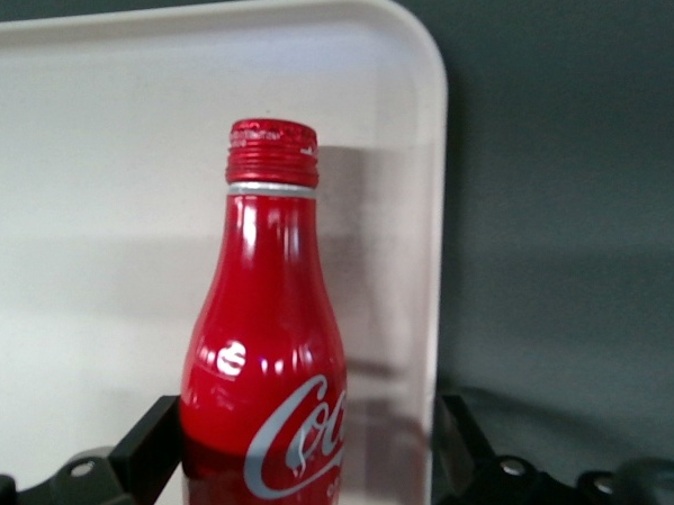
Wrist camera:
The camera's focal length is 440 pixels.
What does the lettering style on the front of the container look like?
It is flowing, pale cursive script.
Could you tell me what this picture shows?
A red Coca-Cola bottle with a red cap is in front of a white tray on a dark grey-green surface, with black gripper parts at the bottom edge.
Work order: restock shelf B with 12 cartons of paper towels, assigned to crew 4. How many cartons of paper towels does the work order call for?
12 cartons
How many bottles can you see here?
Just one
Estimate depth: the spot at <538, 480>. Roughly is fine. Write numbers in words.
four inches
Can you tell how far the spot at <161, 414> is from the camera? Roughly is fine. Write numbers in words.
five inches
